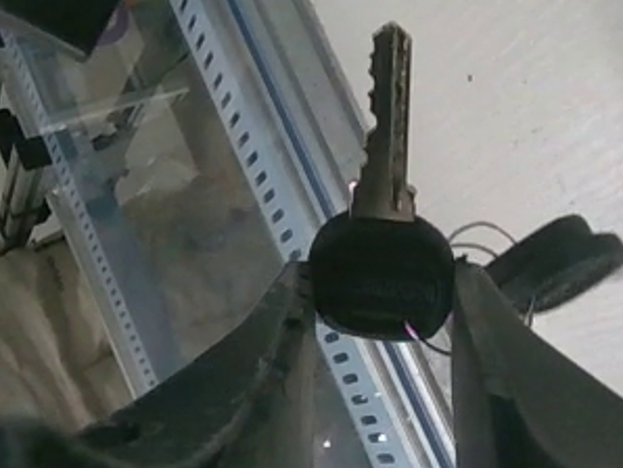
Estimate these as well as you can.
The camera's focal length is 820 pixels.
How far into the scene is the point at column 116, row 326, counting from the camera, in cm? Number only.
80
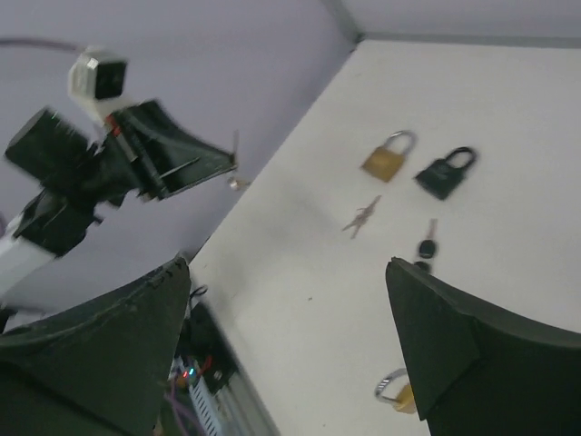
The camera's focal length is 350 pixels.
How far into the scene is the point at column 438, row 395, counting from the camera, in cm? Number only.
10
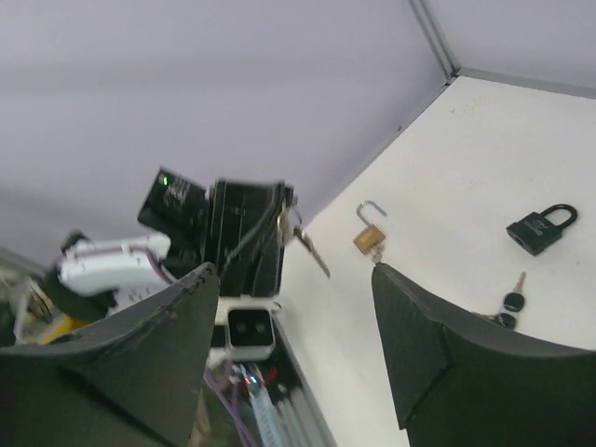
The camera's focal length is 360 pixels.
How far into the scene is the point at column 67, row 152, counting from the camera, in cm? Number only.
71
